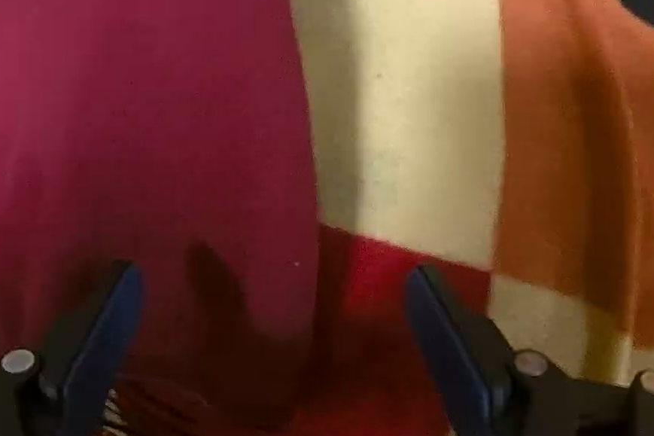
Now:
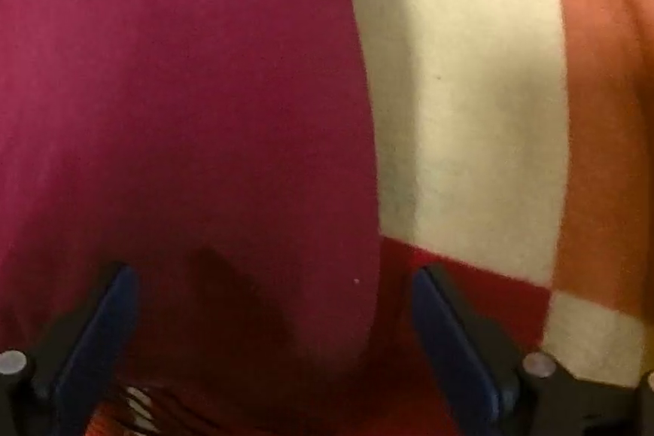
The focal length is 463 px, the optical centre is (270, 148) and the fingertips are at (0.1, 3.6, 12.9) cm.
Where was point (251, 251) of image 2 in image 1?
[202, 242]
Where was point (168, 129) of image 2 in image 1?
[123, 129]
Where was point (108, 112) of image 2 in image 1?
[68, 114]
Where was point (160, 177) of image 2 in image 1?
[116, 174]
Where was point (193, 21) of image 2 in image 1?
[148, 29]
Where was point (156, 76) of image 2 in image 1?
[112, 79]
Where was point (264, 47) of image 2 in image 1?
[211, 50]
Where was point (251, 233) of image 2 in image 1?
[201, 224]
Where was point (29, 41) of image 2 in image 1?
out of view
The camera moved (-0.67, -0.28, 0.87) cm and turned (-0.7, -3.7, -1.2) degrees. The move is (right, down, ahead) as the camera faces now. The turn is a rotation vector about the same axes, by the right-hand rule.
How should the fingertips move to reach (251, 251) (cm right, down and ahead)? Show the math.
Match in image 1: (202, 242)
Lens distortion: small
Corrected for the turn = (202, 242) rotated by (0.7, 3.7, 1.2) degrees = (231, 234)
Disparity in x = 231 - 251 = -20 px
Pixels from centre = 231 - 270 = -39 px
Depth = (focal length · move right - pixels from centre · move ahead) / disparity = (463 · (-0.67) - (-39) · 0.87) / (-20) = (-310.21 - (-33.93)) / (-20) = -276.28 / (-20) = 13.8 cm
Right of the camera = (x - centre x) · depth / focal length = (251 - 270) · 13.8 / 463 = -0.6 cm
Down from the camera = (y - centre y) · depth / focal length = (251 - 148) · 13.8 / 463 = 3.1 cm
From the fingertips = (right, down, depth) - fingertips = (-0.6, 3.1, 13.8) - (0.1, 3.6, 12.9) = (-0.7, -0.5, 0.9) cm
Between the fingers? maybe
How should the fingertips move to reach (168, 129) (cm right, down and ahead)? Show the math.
Match in image 1: (123, 129)
Lens distortion: too large to triangulate
Depth ≈ 14.1 cm
Right of the camera = (x - centre x) · depth / focal length = (168 - 270) · 14.1 / 463 = -3.1 cm
Down from the camera = (y - centre y) · depth / focal length = (129 - 148) · 14.1 / 463 = -0.6 cm
From the fingertips = (right, down, depth) - fingertips = (-3.1, -0.6, 14.1) - (0.1, 3.6, 12.9) = (-3.2, -4.2, 1.2) cm
Between the fingers? no
